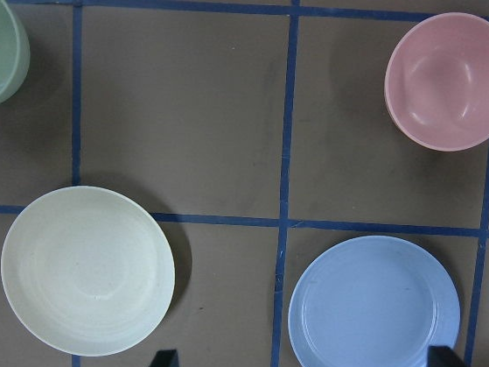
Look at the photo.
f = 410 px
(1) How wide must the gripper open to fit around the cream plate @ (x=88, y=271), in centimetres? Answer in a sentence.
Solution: The cream plate @ (x=88, y=271) has a width of 19.9 cm.
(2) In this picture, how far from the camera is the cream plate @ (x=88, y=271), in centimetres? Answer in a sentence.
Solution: The distance from the camera to the cream plate @ (x=88, y=271) is 48.3 cm.
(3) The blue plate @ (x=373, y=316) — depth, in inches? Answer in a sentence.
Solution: Measured from the camera, the blue plate @ (x=373, y=316) is 19.3 in away.
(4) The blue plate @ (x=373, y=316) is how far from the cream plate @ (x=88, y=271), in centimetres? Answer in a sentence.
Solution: Measured point to point, the cream plate @ (x=88, y=271) and the blue plate @ (x=373, y=316) are 34.4 cm apart.
